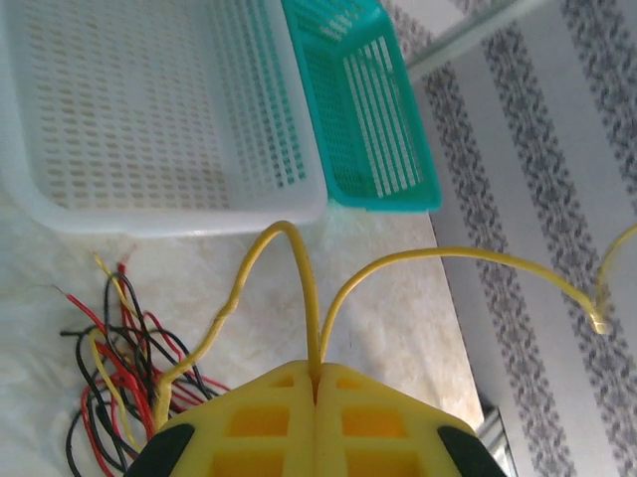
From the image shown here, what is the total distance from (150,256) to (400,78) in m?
0.472

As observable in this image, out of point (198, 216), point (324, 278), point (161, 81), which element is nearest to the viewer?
point (198, 216)

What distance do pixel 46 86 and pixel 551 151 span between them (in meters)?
0.745

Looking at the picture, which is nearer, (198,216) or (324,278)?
(198,216)

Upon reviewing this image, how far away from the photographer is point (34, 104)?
0.313 m

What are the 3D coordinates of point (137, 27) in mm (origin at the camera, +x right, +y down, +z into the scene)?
(-182, -225, 405)

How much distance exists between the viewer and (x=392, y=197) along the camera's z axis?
2.033 ft

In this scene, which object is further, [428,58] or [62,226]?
[428,58]

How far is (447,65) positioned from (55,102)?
74.1 centimetres

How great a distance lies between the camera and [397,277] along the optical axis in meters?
0.638

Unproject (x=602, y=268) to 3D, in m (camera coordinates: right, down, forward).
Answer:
(0.476, 0.044, 0.634)

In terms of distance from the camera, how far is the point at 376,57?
638 mm

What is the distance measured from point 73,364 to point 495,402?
0.759 metres

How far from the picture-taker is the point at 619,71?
0.619 m

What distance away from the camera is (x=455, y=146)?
80.9cm

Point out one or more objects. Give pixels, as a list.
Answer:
- yellow cable [311,308]

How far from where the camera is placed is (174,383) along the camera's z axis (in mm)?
339

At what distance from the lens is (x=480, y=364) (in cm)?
78.8
